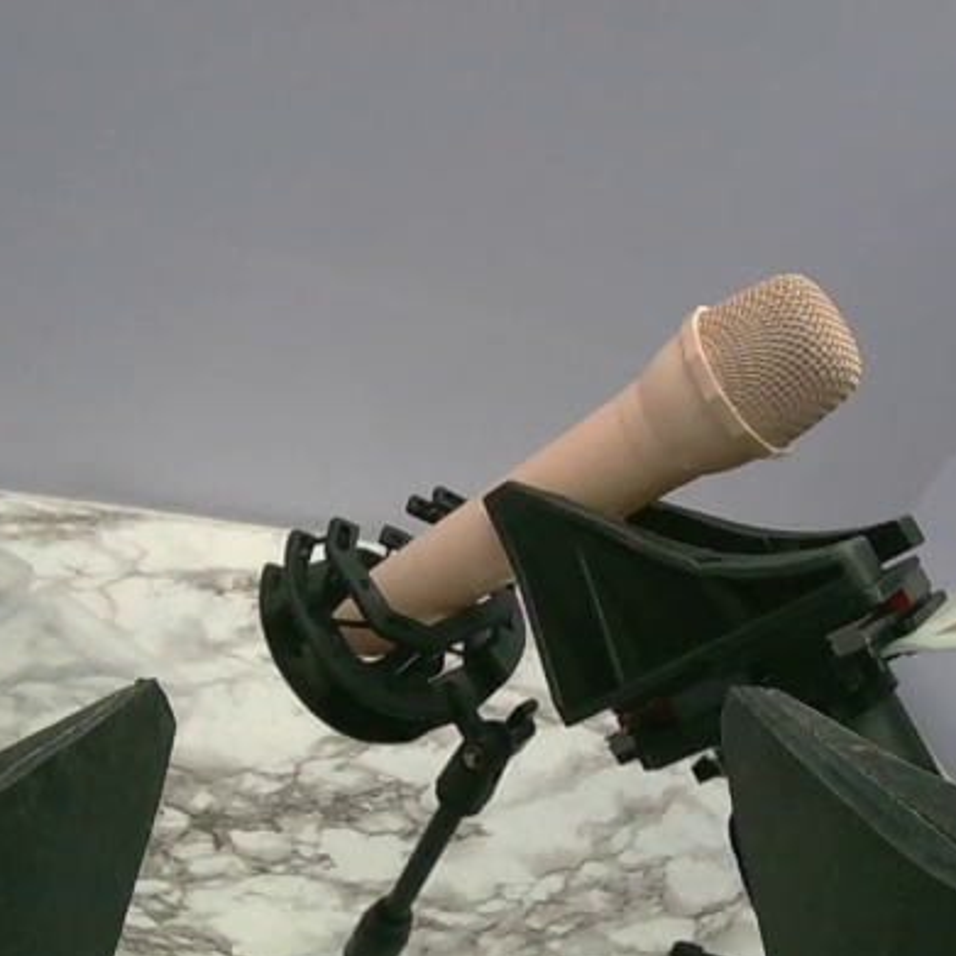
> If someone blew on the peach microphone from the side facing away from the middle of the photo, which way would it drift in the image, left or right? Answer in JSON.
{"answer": "left"}
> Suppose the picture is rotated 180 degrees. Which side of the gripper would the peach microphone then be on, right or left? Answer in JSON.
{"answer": "left"}
